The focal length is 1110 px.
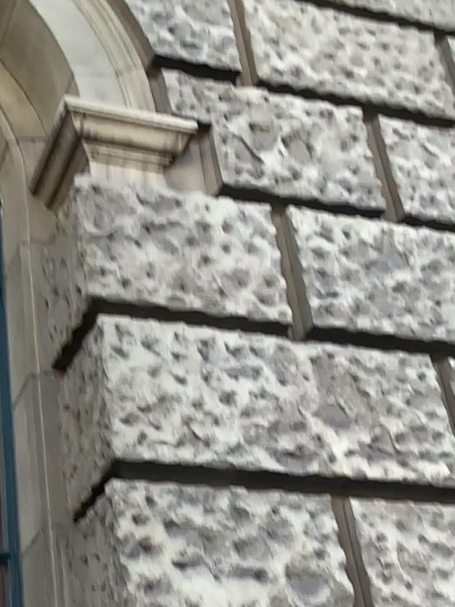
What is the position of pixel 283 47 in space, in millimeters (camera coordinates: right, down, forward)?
(195, -909, 4132)

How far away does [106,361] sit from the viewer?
2.97m

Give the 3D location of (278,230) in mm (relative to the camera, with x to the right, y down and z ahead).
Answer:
(157, -225, 3552)

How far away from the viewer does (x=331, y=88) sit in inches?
161

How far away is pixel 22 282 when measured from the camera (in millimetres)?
3434

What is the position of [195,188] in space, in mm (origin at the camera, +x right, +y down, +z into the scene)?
(-104, -356, 3537)

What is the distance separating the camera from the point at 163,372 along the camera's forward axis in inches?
118

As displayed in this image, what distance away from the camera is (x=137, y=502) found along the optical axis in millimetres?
2718

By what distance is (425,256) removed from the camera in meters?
3.75

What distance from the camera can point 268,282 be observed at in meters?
3.38

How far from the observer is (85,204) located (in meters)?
3.36

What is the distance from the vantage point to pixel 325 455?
3.07 meters
